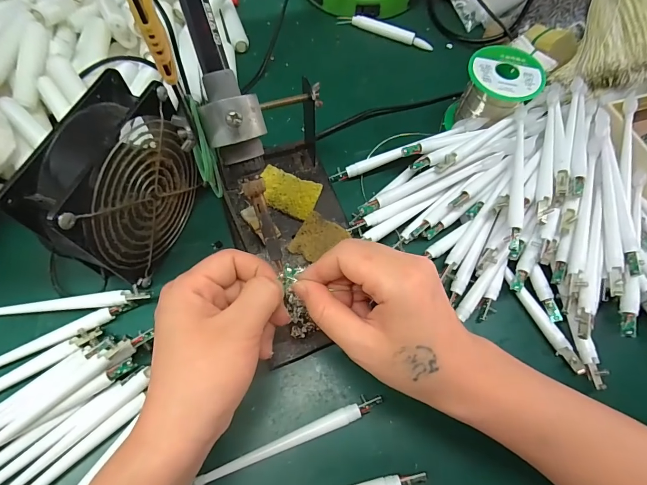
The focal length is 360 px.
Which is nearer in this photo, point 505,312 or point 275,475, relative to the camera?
point 275,475

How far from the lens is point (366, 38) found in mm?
422

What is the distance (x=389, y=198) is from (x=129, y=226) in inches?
8.02

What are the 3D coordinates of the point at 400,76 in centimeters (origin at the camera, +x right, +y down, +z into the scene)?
(8.7, -18.7, 40.2)

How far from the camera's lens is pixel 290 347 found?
0.894ft

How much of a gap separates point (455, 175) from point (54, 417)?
36.0 cm

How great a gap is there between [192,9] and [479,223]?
25.5 centimetres

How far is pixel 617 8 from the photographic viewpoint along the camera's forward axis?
0.347 meters

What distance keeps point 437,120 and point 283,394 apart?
30.9cm

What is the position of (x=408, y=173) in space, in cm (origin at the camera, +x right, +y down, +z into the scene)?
(7.8, -6.3, 32.7)

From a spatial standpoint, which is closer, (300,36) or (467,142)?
(467,142)

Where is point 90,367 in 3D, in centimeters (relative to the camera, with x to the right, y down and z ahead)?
(-15.7, 8.5, 24.1)

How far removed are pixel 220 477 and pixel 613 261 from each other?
1.089 feet

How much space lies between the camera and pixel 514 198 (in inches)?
11.23

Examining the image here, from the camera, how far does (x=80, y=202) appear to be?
0.203 m

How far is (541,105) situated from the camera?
339 millimetres

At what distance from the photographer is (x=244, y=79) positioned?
0.390 meters

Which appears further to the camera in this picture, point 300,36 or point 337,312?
point 300,36

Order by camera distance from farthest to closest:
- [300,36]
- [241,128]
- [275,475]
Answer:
1. [300,36]
2. [275,475]
3. [241,128]

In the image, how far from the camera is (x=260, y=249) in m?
0.304

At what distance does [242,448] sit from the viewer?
0.251 metres

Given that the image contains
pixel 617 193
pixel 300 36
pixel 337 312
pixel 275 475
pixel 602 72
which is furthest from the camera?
pixel 300 36

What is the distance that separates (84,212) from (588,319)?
0.346 m
